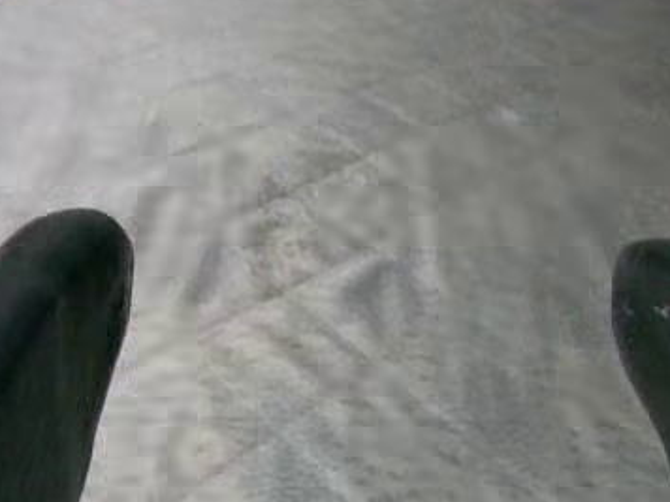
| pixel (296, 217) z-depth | 26.4 inches |
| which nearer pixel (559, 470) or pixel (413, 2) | pixel (559, 470) |
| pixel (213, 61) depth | 33.8 inches |
